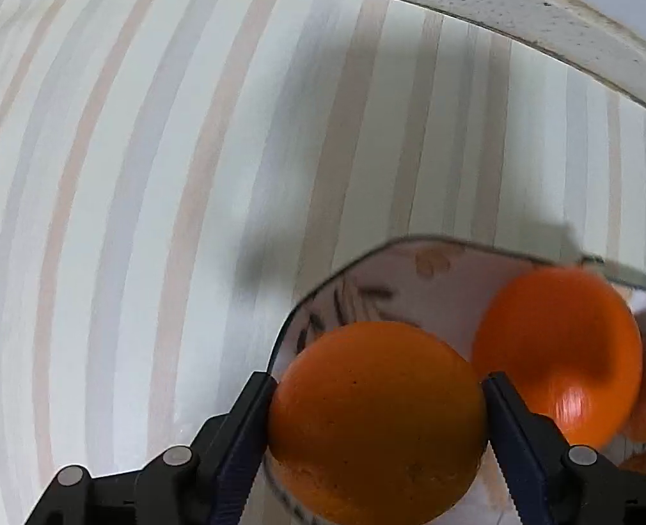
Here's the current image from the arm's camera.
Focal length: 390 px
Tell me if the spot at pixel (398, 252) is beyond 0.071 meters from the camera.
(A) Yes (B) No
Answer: (A)
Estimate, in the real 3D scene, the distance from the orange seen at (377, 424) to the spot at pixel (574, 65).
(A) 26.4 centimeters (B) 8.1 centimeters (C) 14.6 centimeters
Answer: (A)
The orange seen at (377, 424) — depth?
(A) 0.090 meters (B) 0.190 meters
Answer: (A)
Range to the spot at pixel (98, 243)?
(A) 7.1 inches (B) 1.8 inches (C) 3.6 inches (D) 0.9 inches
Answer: (A)
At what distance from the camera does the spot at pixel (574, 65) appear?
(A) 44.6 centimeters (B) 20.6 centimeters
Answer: (B)
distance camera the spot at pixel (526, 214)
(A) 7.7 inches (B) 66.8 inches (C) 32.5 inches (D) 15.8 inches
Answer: (A)
